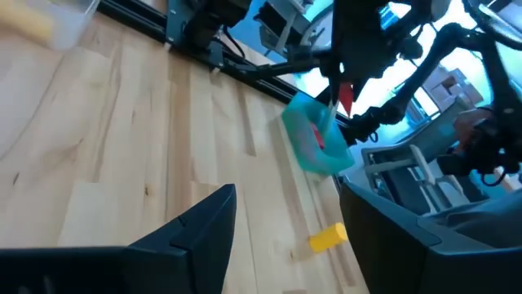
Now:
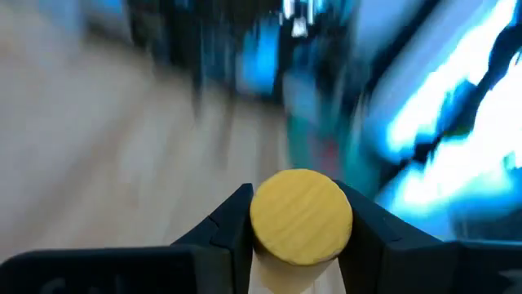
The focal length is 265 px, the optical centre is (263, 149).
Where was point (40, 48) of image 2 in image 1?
[79, 59]
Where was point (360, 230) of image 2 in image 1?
on the gripper
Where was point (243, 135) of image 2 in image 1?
[258, 133]
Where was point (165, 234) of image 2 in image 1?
[248, 232]
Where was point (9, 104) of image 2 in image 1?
[103, 139]
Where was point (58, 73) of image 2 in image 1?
[112, 91]
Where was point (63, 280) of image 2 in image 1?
on the gripper
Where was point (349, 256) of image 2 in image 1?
on the gripper
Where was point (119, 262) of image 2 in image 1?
on the gripper
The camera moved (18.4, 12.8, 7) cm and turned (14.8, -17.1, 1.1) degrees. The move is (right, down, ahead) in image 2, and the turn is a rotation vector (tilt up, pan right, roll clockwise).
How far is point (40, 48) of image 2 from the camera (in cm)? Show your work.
In image 1: (79, 59)
Lens distortion: small
Without the rotation = (79, 59) rotated by (-14.8, 17.1, -1.1) degrees = (183, 140)
Parallax in x = 183 - 40 = 143 px
Pixels from centre = 183 - 263 = -80 px
Depth = (focal length * move right - pixels from centre * move ahead) / parallax = (265 * 18.4 - (-80) * 7) / 143 = (4876 - (-560)) / 143 = 5436 / 143 = 38.0 cm
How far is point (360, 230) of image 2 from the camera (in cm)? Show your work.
In image 1: it moves with the camera, so can't triangulate
Estimated depth ~ 7.2 cm
